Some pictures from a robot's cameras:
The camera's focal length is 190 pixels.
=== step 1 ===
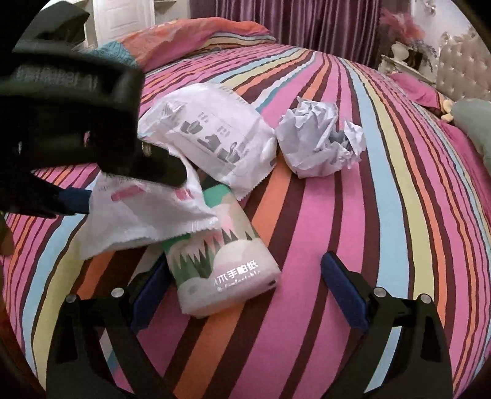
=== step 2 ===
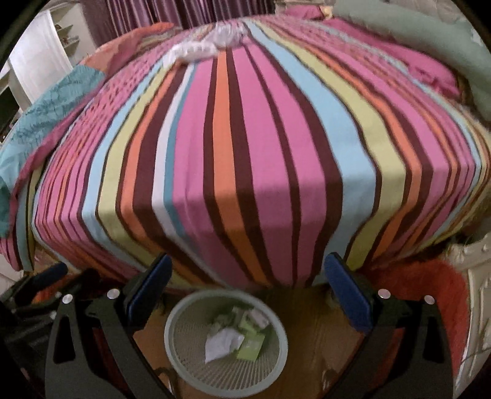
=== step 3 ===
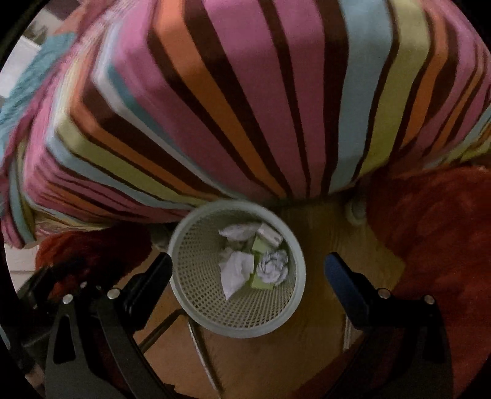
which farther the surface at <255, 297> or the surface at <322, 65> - The surface at <255, 297>.
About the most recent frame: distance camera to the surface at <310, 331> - 43.5 cm.
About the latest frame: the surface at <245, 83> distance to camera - 7.3 cm.
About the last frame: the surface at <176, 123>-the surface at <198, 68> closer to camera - The surface at <198, 68>.
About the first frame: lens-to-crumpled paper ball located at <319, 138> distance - 12.8 cm.
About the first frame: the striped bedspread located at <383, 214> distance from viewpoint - 13.3 cm.
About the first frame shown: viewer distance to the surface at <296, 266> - 11.1 cm.
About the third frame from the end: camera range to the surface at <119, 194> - 8.2 cm.
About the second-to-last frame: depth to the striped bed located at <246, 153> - 14.5 cm.
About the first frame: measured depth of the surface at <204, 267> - 9.0 cm.
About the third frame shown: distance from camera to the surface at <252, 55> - 6.1 cm.
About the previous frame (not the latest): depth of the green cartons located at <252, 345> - 37.1 cm.
